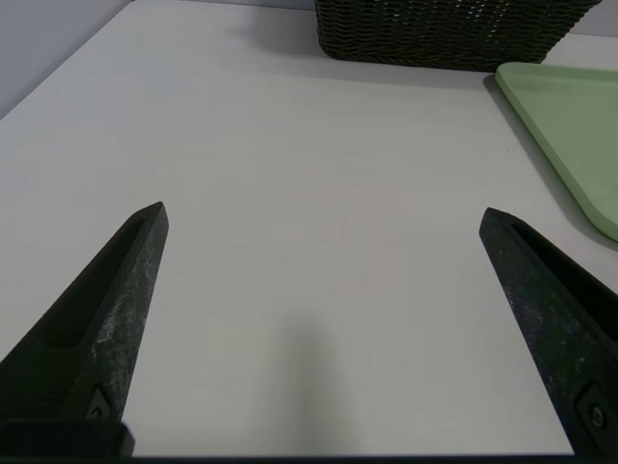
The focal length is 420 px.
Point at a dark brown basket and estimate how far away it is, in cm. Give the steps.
Location: (462, 30)
Endpoints: (318, 31), (567, 31)
Span in pixels = 567 − 318 = 249 px
Actual span ≈ 24.0 cm
Distance from the camera = focal length × actual span ÷ span in pixels = 420 × 24.0 ÷ 249 = 40.5 cm
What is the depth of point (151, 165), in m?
0.295
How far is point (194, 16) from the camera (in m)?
0.521
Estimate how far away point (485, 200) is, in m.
0.286
